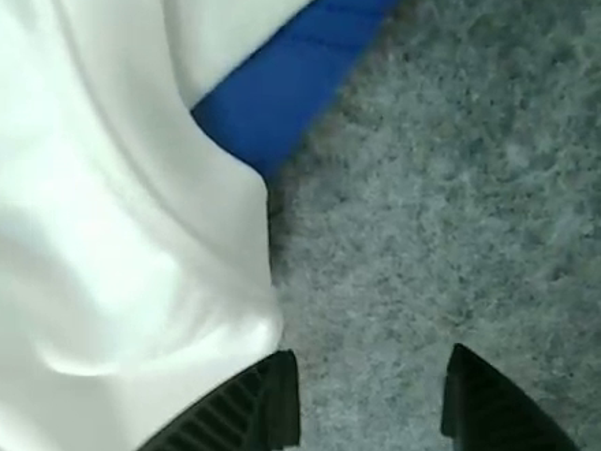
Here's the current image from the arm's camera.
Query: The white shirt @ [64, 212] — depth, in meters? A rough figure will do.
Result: It's 0.11 meters away.
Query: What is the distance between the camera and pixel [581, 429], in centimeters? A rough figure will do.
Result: Approximately 20 centimeters.
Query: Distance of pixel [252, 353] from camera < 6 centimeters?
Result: No.
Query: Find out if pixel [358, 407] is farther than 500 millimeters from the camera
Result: No.
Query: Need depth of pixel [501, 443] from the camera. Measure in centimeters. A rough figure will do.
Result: Around 10 centimeters.
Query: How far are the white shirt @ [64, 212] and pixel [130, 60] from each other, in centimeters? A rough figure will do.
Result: Best guess: 3 centimeters.
